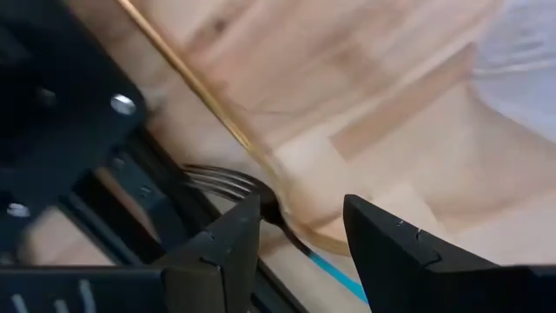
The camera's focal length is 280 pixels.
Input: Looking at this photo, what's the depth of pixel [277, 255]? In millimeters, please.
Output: about 184 millimeters
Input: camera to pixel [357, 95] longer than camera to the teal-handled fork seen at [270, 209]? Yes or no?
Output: no
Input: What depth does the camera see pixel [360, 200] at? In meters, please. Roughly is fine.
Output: about 0.10 meters
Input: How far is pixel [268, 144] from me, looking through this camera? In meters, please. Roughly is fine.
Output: about 0.16 meters
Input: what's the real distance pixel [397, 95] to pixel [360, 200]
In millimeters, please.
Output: about 70 millimeters
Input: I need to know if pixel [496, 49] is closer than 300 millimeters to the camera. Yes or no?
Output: yes
